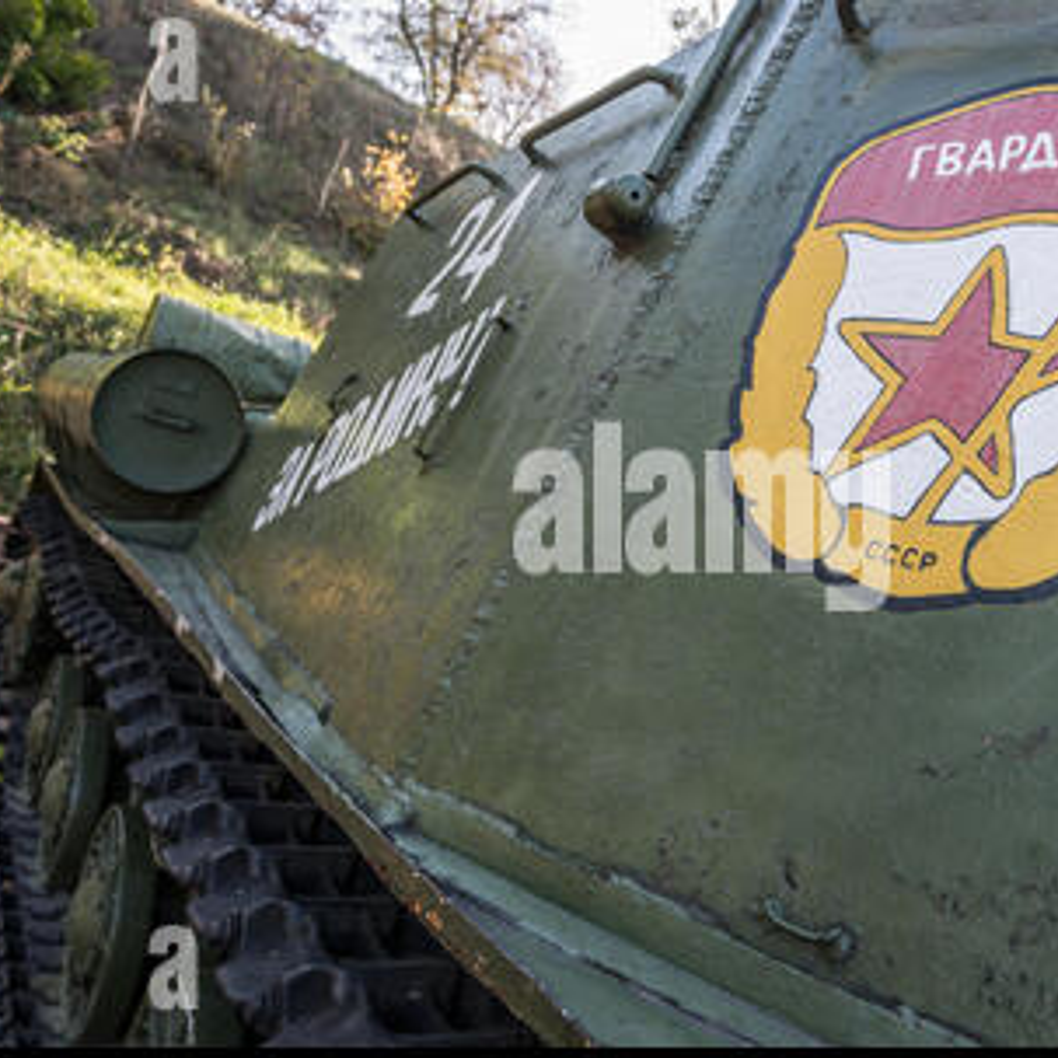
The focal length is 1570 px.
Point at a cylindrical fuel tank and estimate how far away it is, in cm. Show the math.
Location: (144, 420)
Edge pixels: (40, 399), (246, 438)
Span in pixels = √((246 - 40)² + (438 - 399)²) = 210 px
True span ≈ 50.5 cm
Distance from the camera = focal length × true span / span in pixels = 1570 × 50.5 / 210 = 377.5 cm
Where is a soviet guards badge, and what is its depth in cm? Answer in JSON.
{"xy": [996, 343], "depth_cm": 169.6}
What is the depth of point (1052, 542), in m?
1.576
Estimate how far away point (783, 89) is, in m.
2.146
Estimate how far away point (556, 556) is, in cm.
192.0
